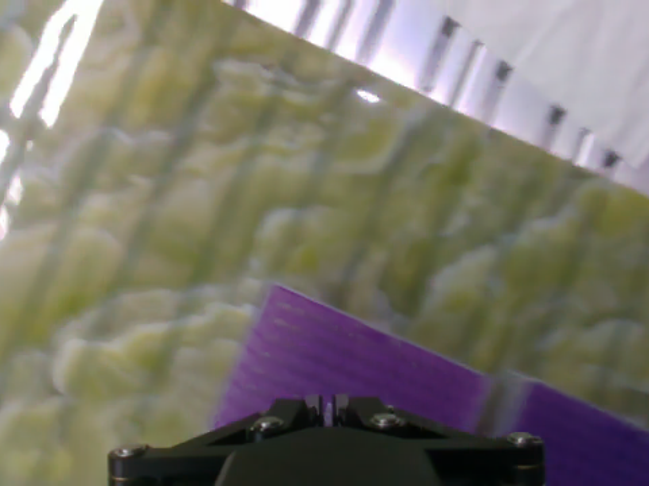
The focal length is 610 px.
- Please estimate how far pixel (357, 320) lies from pixel (177, 73). Use centimeters. Roughly is fine. Number only.
= 17
- Please give distance of pixel (258, 327) from pixel (410, 130). Use centimeters. Roughly is fine. Number only.
= 14
- Determine whether pixel (258, 327) is located at a distance greater than 60cm from the camera. Yes or no?
= no
- From the camera's viewpoint, is pixel (357, 320) closer in than pixel (410, 130)? Yes or no?
= yes
- How far off is pixel (177, 73) from whoever took this picture? Use centimeters. Roughly is fine. Number only.
= 35
- How much distance lies between pixel (256, 305) and pixel (203, 282), point to point? Use centimeters. Roughly is fine. Number only.
= 3
